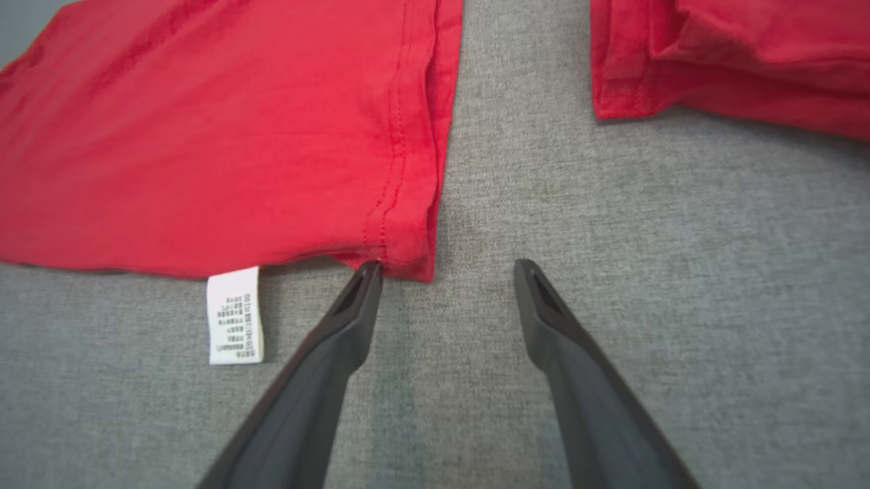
Farther one, the garment near (x=225, y=128) or the white label?

garment

The white label: how long in centimeters?

3.0

